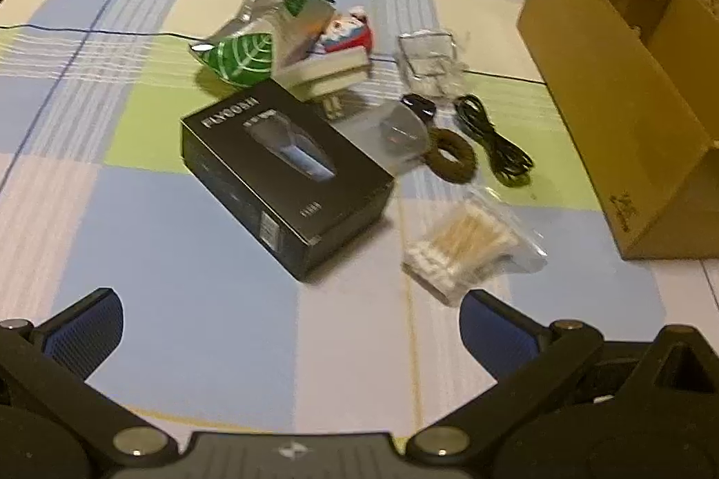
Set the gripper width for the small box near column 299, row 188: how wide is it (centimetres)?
approximately 8.8 cm
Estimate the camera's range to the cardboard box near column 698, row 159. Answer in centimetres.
approximately 27.3 cm
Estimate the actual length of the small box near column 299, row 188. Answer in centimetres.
approximately 12.9 cm
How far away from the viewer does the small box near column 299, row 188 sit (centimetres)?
approximately 31.3 cm
